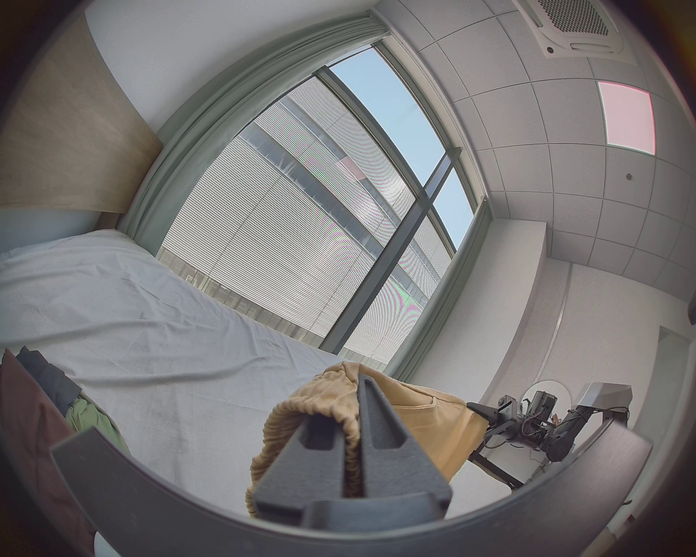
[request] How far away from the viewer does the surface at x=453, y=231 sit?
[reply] 210.8 centimeters.
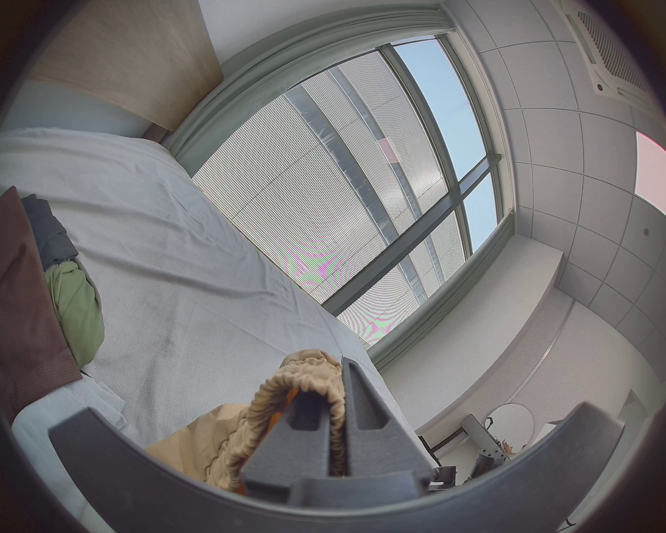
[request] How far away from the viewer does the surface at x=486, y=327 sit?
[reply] 151.9 centimeters.
